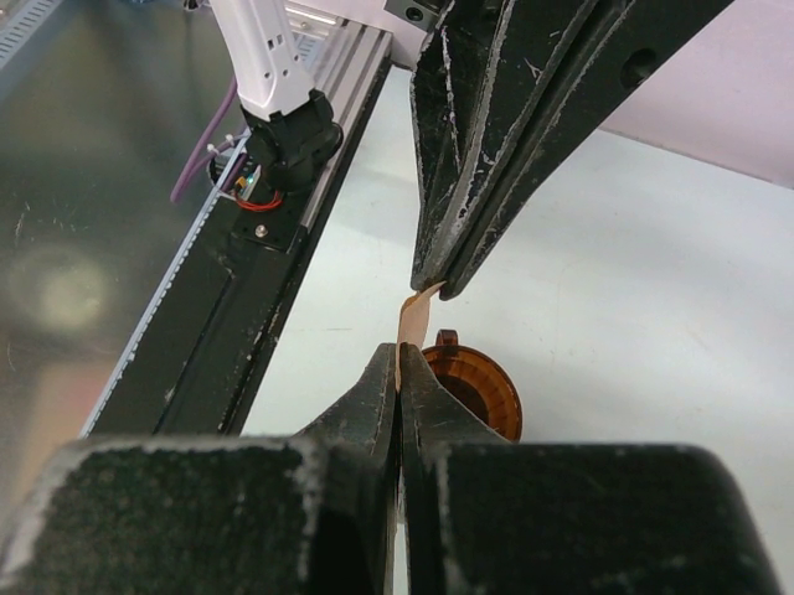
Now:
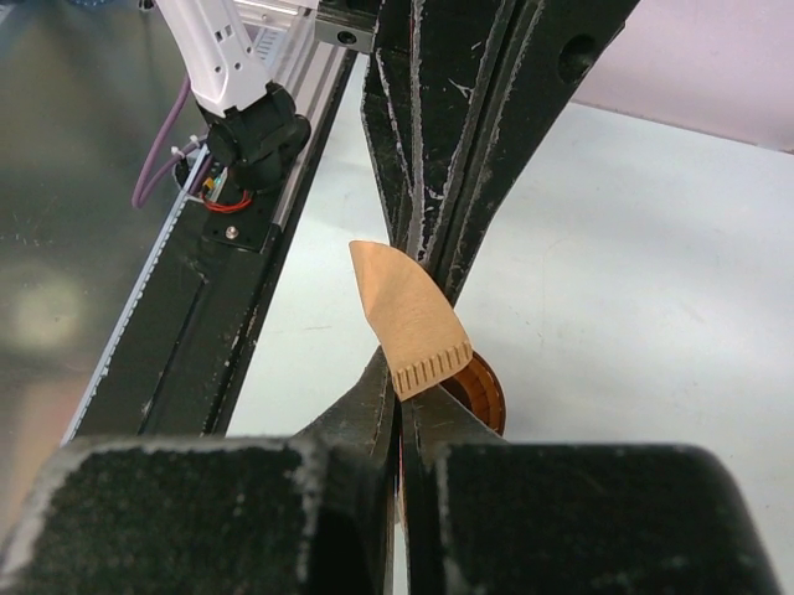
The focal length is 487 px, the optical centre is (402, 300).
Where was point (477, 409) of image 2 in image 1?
[493, 417]
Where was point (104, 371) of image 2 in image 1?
[131, 356]
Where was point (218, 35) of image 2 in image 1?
[270, 43]
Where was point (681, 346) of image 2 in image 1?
[688, 372]
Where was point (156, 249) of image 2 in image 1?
[187, 242]
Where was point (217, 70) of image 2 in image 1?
[266, 75]
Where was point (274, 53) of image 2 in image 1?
[311, 61]
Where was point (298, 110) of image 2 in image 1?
[334, 118]
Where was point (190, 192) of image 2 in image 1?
[222, 189]
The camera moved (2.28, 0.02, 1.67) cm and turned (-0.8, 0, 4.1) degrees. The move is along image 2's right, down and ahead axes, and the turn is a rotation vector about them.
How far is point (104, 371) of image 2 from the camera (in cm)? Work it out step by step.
Same point in image 1: (131, 356)
Lens distortion: small
With the camera's turn undone = (131, 356) rotated by (0.8, 0, -4.1) degrees = (136, 368)
Shift in x = 136 - 104 = 32 px
Pixels from centre = 136 - 402 = -266 px
Depth = (focal length · move right - pixels from centre · move ahead) / shift = (487 · 2.28 - (-266) · 1.67) / 32 = (1110.36 - (-444.22)) / 32 = 1554.58 / 32 = 48.6 cm
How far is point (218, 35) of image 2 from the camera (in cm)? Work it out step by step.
Same point in image 1: (270, 43)
Lens distortion: small
With the camera's turn undone = (270, 43) rotated by (0.8, 0, -4.1) degrees = (251, 44)
Shift in x = 251 - 218 = 33 px
Pixels from centre = 251 - 402 = -151 px
Depth = (focal length · move right - pixels from centre · move ahead) / shift = (487 · 2.28 - (-151) · 1.67) / 33 = (1110.36 - (-252.17)) / 33 = 1362.53 / 33 = 41.3 cm
